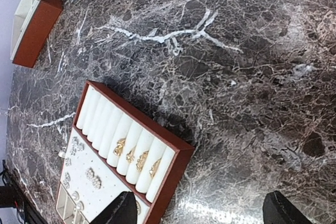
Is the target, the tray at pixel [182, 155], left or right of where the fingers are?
Left.
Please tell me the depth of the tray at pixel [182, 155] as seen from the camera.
0.170m.
